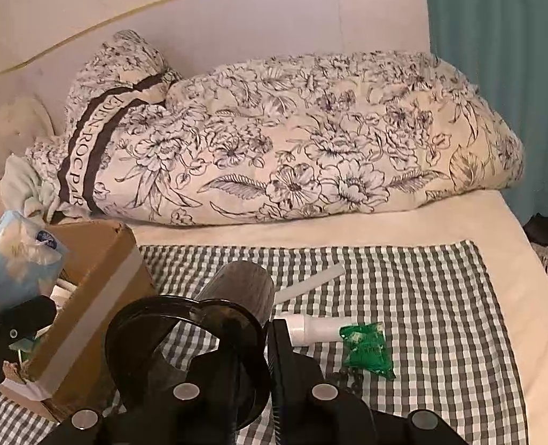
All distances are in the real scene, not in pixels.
1. What distance separates pixel column 454, row 96 from pixel column 220, row 379?
roughly 79.4cm
2. What distance separates pixel column 471, row 306 from pixel column 184, row 422?
roughly 45.3cm
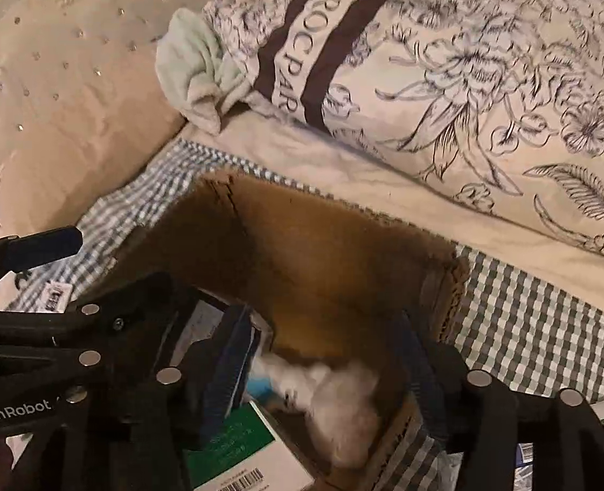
3. What distance separates pixel column 499, row 396 from pixel column 570, row 235?
roughly 36.5cm
4. What distance separates pixel column 134, row 320 from pixel column 264, row 106?
roughly 54.9cm
